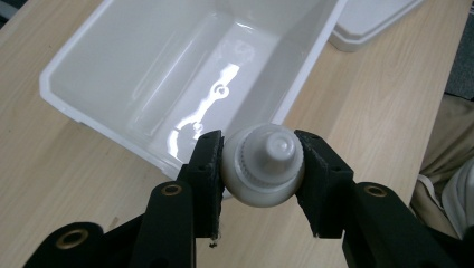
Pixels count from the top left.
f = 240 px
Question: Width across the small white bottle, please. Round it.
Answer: 3 centimeters

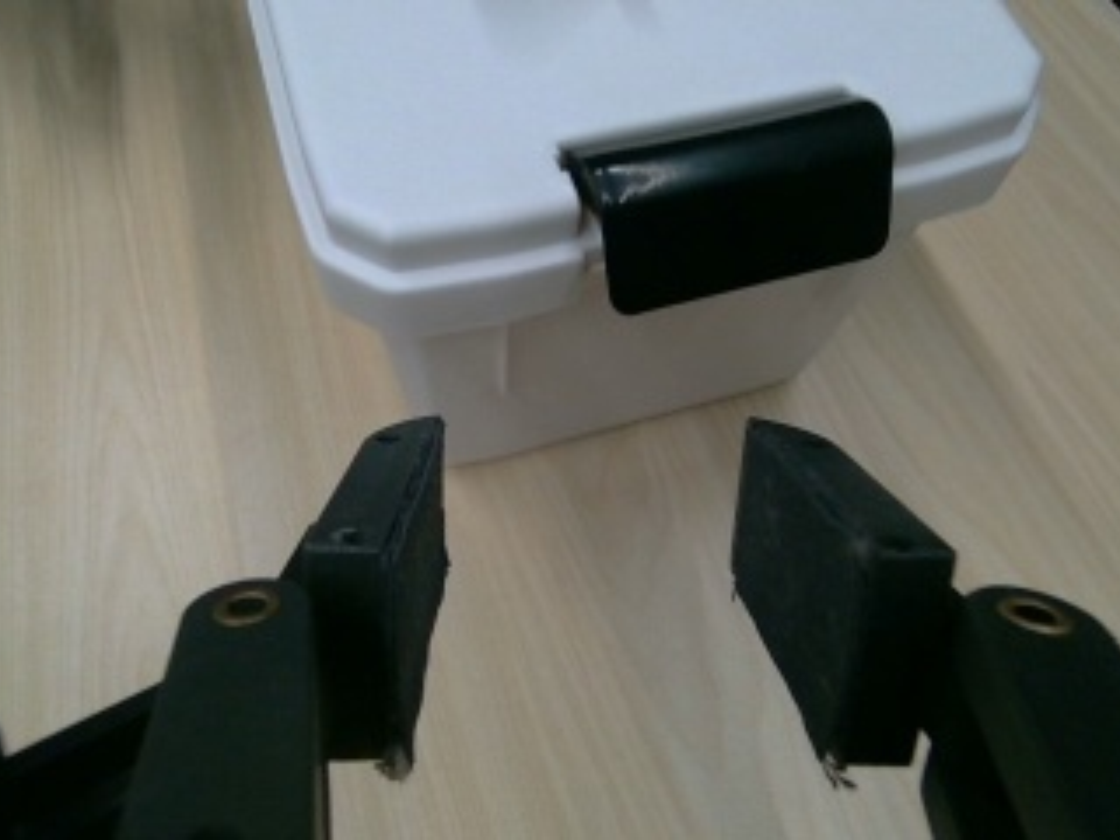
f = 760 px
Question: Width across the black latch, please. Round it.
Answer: 3 centimeters

